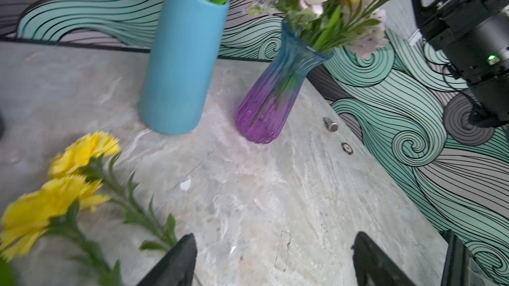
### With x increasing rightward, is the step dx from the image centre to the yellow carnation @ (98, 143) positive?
No.

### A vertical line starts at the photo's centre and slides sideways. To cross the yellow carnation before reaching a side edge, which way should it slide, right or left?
Left.

